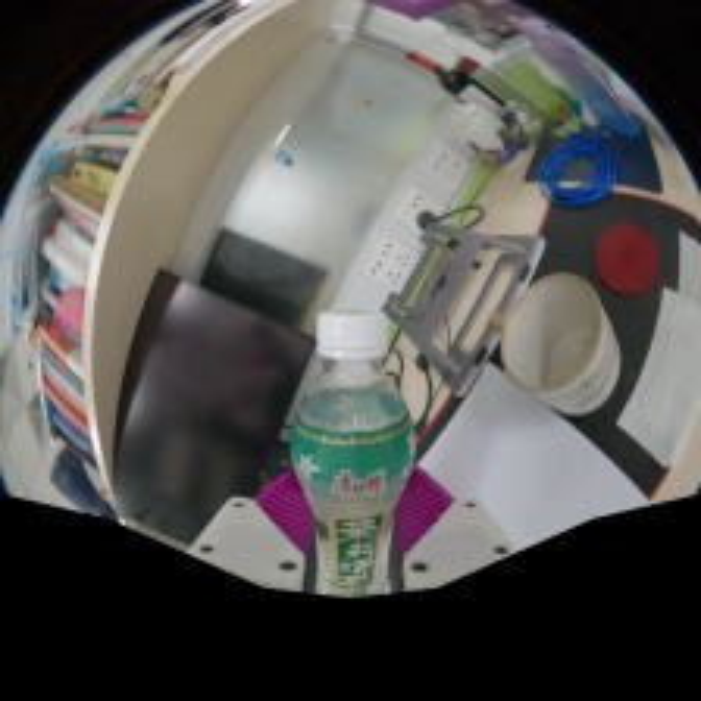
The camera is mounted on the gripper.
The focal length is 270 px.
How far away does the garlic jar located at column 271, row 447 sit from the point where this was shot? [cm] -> No garlic jar in view.
